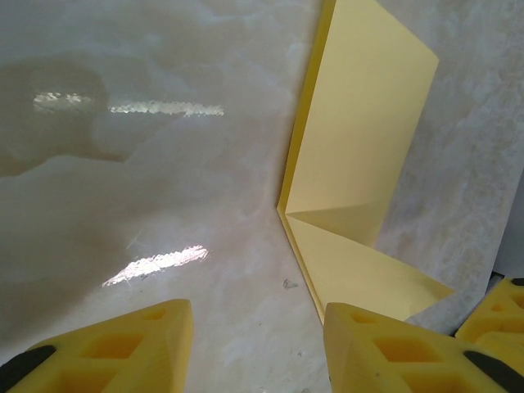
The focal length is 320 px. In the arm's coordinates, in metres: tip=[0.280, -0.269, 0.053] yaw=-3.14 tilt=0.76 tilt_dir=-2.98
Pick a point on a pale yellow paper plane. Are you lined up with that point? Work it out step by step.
Pale yellow paper plane: at (372, 71)
Going straight down, the gripper lands at: (189, 265)
Gap right in the image ≈ 0.106 m
Gap up in the image ≈ 0.070 m
Image right, in the arm's axes = (cos(yaw), sin(yaw)) = (cos(-3.14), sin(-3.14)) = (-1.000, -0.002)
Image up, in the arm's axes = (-sin(yaw), cos(yaw)) = (0.002, -1.000)
Move = gap right × image right + gap up × image up = 0.106 × (-1.000, -0.002) + 0.070 × (0.002, -1.000) = (-0.106, -0.070) m
Target = tip + move = (0.280, -0.269) + (-0.106, -0.070) = (0.174, -0.339) m
Length of the move = √((-0.106)² + (-0.070)²) = 0.127 m
Lined up (within 0.02 m)? 0.127 ≥ 0.02, so no
